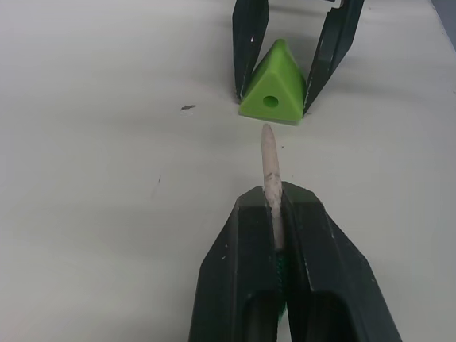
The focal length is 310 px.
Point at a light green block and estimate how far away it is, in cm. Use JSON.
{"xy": [276, 91], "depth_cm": 16.3}
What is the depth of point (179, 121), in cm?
17.0
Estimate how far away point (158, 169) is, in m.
0.151
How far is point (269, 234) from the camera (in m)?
0.067
